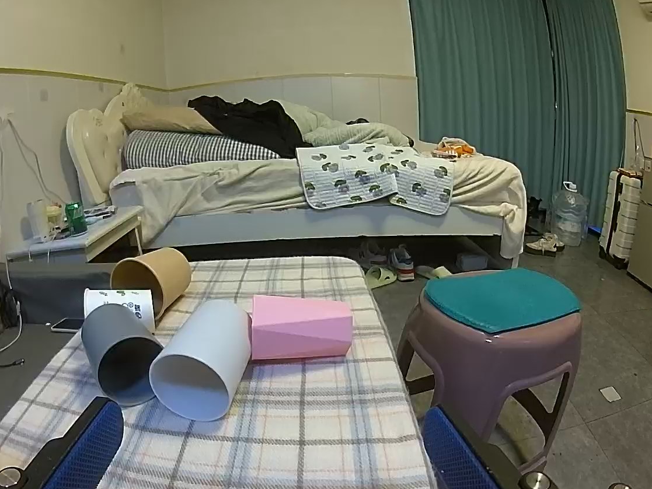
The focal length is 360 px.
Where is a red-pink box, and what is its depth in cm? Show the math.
Position in the image: (290, 328)
Edges: (251, 327), (352, 327)
Span in pixels = 352 - 251 = 101 px
Real span ≈ 9.6 cm
Distance from the camera = focal length * real span / span in pixels = 360 * 9.6 / 101 = 34.2 cm
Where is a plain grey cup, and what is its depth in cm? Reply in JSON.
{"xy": [105, 343], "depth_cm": 28.6}
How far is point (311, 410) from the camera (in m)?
0.29
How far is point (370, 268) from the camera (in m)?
1.69
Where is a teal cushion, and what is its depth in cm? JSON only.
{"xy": [513, 299], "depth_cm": 51.3}
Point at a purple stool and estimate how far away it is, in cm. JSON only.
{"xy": [478, 367], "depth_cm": 45.3}
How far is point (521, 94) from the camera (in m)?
2.38
